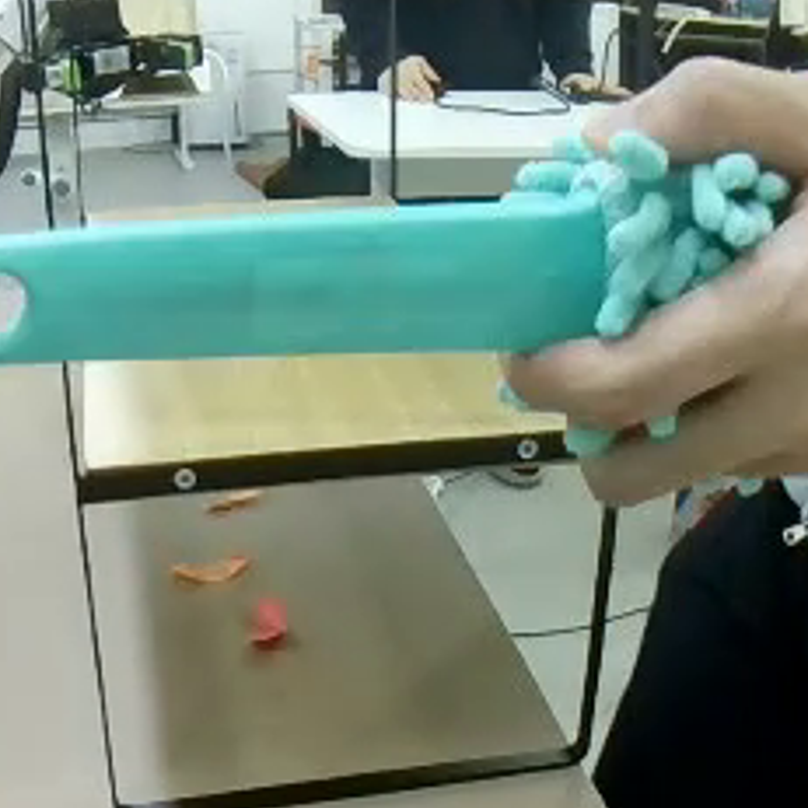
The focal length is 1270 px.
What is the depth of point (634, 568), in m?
2.40
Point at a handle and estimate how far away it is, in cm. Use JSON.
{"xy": [477, 274], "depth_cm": 25.5}
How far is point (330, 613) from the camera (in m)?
0.67
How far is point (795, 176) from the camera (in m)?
0.24
